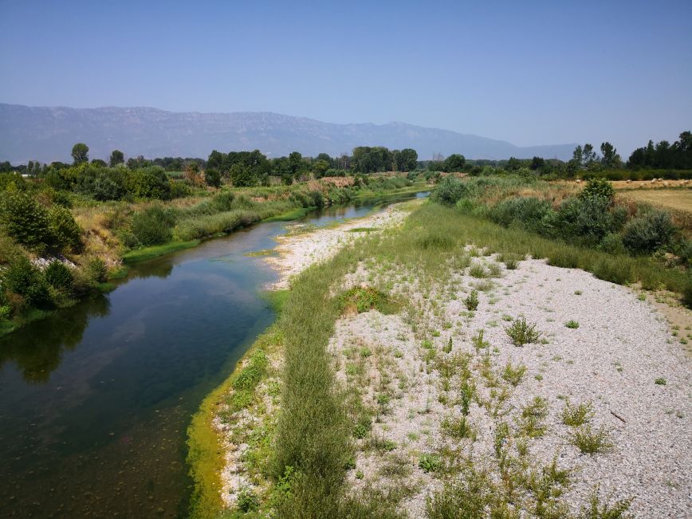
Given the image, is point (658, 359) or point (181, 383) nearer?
point (658, 359)

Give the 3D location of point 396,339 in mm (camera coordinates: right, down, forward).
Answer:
(1867, 2940, 13422)

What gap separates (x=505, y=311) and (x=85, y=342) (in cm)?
1792

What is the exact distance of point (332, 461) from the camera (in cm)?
773

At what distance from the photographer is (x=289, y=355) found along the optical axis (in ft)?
41.4

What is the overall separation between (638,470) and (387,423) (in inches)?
200

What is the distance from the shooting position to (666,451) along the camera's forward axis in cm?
730

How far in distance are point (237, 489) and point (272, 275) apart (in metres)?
17.3

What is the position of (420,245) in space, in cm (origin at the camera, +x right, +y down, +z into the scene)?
(518, -94, 2530)

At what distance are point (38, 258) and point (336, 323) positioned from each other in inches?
713

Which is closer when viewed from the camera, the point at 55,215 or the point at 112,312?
the point at 112,312

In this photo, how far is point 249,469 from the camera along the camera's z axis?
8469 millimetres

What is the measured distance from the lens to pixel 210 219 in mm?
40031

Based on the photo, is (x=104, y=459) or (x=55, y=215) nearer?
(x=104, y=459)

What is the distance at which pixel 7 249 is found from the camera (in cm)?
1934

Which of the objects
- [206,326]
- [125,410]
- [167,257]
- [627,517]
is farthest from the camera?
[167,257]

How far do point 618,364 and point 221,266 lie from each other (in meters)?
24.3

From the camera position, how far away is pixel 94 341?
15930mm

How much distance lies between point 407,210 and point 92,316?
1629 inches

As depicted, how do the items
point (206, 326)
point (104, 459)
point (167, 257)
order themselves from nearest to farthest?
point (104, 459) < point (206, 326) < point (167, 257)

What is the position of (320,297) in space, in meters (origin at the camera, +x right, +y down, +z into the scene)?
(-1.24, 1.84, 17.45)

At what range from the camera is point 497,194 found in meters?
38.7

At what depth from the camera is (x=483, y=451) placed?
791 centimetres
